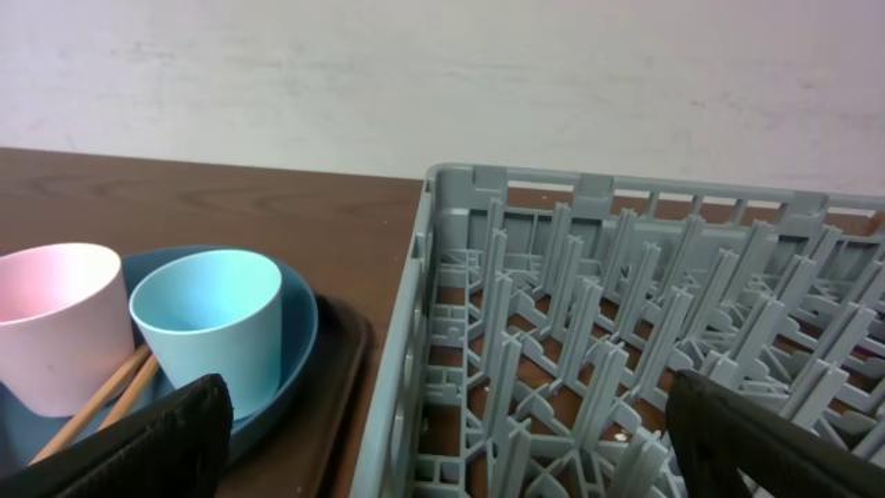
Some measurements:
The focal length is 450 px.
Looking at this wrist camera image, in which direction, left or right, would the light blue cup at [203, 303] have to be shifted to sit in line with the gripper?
right
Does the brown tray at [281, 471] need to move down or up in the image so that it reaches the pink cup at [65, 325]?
up
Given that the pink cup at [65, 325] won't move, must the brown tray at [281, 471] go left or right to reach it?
left
